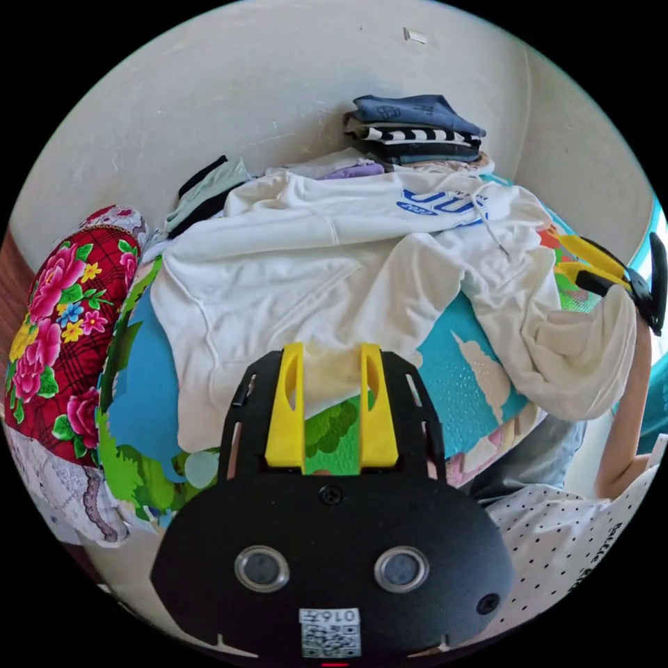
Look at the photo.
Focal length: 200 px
Which is nearer to us in this shot, the spot at [390, 437] or the spot at [234, 486]?
spot at [234, 486]
Give me the depth of the spot at [446, 315]. Measure in mm. Just the number.
252
How much distance separates the camera from the spot at [287, 417]? Measure in mm. Just the number.
75
Range to the spot at [255, 394]? Measure in mm. Just the number.
83
Give the depth of the spot at [259, 378] relative to the camera. Measure in mm. Just the number.
91
Where along the depth axis is the spot at [251, 422], counting from the camera? Measure in mm. Just the number.
72
Between the spot at [287, 417] and the spot at [255, 394], what's the distance? Measure in mm. Just the number.
20
